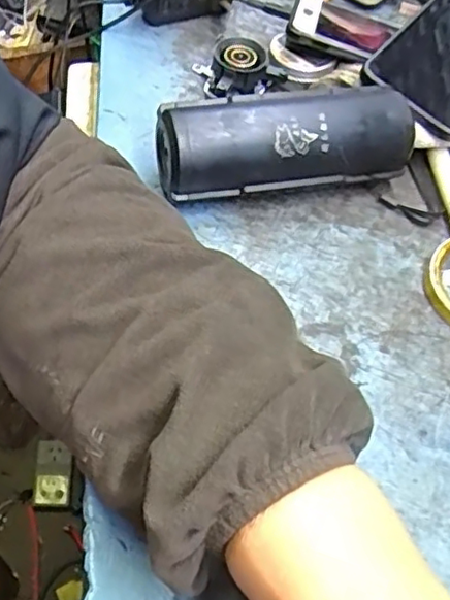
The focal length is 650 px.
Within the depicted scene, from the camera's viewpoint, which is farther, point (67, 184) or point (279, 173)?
point (279, 173)

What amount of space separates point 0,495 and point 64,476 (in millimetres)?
111

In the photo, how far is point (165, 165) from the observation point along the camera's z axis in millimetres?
388

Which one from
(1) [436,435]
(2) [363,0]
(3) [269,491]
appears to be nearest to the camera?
(3) [269,491]

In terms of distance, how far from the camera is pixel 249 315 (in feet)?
0.860

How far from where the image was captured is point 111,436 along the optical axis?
24.4 centimetres

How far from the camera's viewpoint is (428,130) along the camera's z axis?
428 mm

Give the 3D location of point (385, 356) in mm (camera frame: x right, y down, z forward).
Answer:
(86, 30, 361)

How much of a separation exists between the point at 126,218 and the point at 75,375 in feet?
0.235

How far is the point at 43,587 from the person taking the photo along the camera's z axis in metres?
1.005

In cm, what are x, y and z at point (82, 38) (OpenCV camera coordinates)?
(-13.9, -25.3, 61.5)

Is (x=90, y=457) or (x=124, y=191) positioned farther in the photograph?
(x=124, y=191)

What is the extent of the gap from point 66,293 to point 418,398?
0.194 m

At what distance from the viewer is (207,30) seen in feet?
1.684

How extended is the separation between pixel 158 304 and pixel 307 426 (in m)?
0.073

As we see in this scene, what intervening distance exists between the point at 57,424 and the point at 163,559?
0.077 m

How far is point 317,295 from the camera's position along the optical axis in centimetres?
37.7

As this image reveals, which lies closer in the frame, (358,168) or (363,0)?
(358,168)

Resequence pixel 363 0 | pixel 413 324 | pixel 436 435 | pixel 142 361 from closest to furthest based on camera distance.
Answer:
pixel 142 361, pixel 436 435, pixel 413 324, pixel 363 0

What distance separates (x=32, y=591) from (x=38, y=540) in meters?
0.076

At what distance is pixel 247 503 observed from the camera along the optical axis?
8.60 inches

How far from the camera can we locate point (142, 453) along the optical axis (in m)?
0.240

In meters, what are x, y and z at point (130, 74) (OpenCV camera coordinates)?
(-0.069, -0.163, 0.463)
